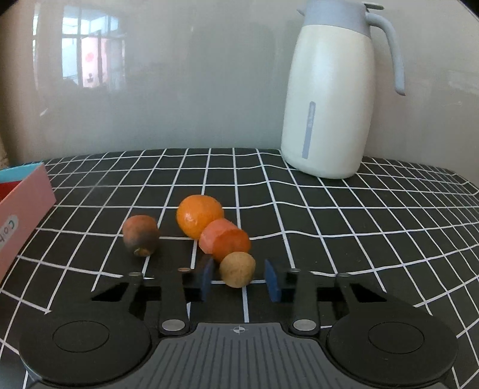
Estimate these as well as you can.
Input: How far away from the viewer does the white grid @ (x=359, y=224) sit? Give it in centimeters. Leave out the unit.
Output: 21.1
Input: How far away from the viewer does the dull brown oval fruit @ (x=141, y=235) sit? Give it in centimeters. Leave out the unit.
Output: 15.4
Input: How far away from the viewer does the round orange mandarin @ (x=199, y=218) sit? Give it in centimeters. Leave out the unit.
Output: 16.6
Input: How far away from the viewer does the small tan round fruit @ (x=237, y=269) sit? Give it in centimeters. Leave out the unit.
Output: 13.9
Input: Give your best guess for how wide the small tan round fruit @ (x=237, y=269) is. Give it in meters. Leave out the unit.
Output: 0.023
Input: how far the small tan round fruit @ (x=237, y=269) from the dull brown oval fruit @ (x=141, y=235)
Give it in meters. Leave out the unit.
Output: 0.076
